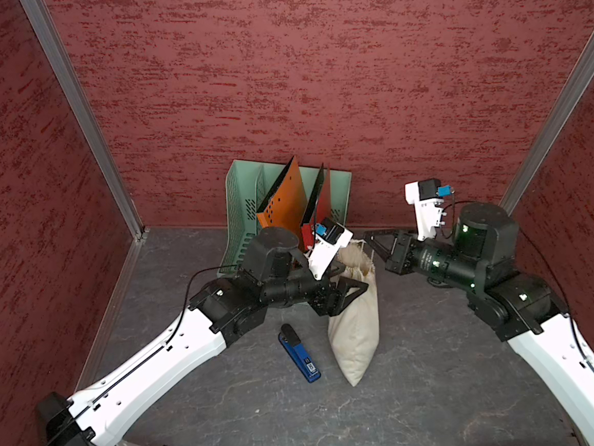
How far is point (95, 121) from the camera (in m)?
0.965
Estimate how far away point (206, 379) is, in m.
0.912
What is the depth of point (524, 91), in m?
0.914
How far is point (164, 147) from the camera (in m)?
1.035
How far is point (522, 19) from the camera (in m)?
0.792
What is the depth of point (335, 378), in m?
0.917
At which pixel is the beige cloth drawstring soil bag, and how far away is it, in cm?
(354, 329), 80.6 cm
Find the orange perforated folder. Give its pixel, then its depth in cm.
(288, 202), 95.6 cm
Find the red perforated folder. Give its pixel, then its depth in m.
(319, 210), 0.837 m
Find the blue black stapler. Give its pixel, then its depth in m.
(297, 352), 0.913 m
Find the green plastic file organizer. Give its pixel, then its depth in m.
(248, 183), 1.052 m
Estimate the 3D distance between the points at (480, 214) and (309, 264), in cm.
26.2
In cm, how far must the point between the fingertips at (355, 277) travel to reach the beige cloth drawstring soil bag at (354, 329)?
18.4
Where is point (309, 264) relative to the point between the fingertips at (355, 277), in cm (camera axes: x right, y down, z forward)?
-8.3, -2.4, -5.2
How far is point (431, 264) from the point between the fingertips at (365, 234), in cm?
13.5
